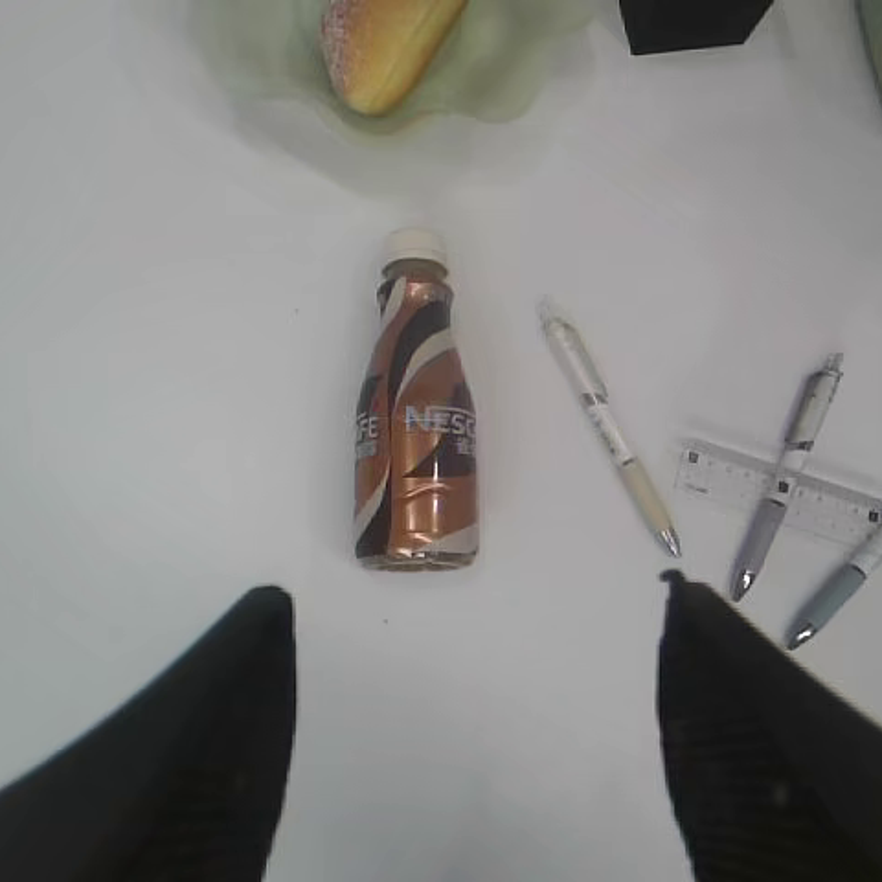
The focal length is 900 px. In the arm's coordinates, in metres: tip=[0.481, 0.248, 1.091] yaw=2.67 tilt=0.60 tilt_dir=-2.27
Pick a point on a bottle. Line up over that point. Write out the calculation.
Bottle: at (414, 418)
Going straight down, the gripper lands at: (365, 619)
Offset right in the picture ≈ 0.016 m
Offset up in the picture ≈ 0.089 m
Picture right, in the arm's axes = (cos(yaw), sin(yaw)) = (cos(2.67), sin(2.67)) = (-0.891, 0.454)
Picture up, in the arm's axes = (-sin(yaw), cos(yaw)) = (-0.454, -0.891)
Move = offset right * picture right + offset up * picture up = 0.016 * (-0.891, 0.454) + 0.089 * (-0.454, -0.891) = (-0.055, -0.072) m
Goal = tip + move = (0.481, 0.248) + (-0.055, -0.072) = (0.426, 0.176) m
Length of the move = sqrt((-0.055)^2 + (-0.072)^2) = 0.091 m
Lined up already (within 0.02 m)? 0.091 >= 0.02, so no
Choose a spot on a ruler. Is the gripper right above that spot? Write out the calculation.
Ruler: at (835, 513)
Going straight down, the gripper lands at: (365, 619)
Offset right in the picture ≈ 0.245 m
Offset up in the picture ≈ 0.057 m
Picture right, in the arm's axes = (cos(yaw), sin(yaw)) = (cos(2.67), sin(2.67)) = (-0.891, 0.454)
Picture up, in the arm's axes = (-sin(yaw), cos(yaw)) = (-0.454, -0.891)
Move = offset right * picture right + offset up * picture up = 0.245 * (-0.891, 0.454) + 0.057 * (-0.454, -0.891) = (-0.244, 0.060) m
Goal = tip + move = (0.481, 0.248) + (-0.244, 0.060) = (0.237, 0.308) m
Length of the move = sqrt((-0.244)^2 + 0.060^2) = 0.251 m
Lined up (within 0.02 m)? 0.251 >= 0.02, so no
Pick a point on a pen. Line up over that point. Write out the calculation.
Pen: at (565, 340)
Going straight down, the gripper lands at: (365, 619)
Offset right in the picture ≈ 0.099 m
Offset up in the picture ≈ 0.143 m
Picture right, in the arm's axes = (cos(yaw), sin(yaw)) = (cos(2.67), sin(2.67)) = (-0.891, 0.454)
Picture up, in the arm's axes = (-sin(yaw), cos(yaw)) = (-0.454, -0.891)
Move = offset right * picture right + offset up * picture up = 0.099 * (-0.891, 0.454) + 0.143 * (-0.454, -0.891) = (-0.153, -0.082) m
Goal = tip + move = (0.481, 0.248) + (-0.153, -0.082) = (0.328, 0.166) m
Length of the move = sqrt((-0.153)^2 + (-0.082)^2) = 0.174 m
Lined up already (within 0.02 m)? 0.174 >= 0.02, so no
